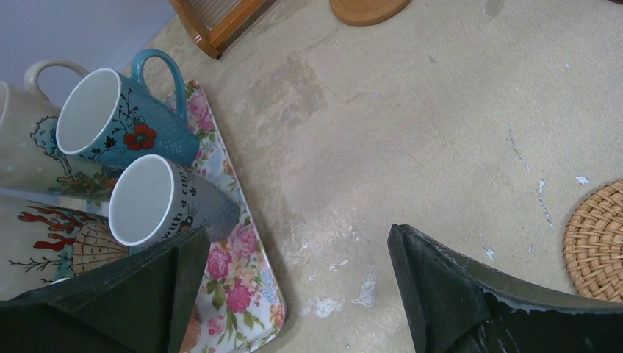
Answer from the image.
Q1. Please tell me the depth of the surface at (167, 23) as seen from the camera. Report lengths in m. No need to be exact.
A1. Depth: 0.45 m.

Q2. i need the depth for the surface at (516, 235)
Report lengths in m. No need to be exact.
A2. It's 0.20 m away.

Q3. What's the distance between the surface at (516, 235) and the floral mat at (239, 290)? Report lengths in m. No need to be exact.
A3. Approximately 0.22 m.

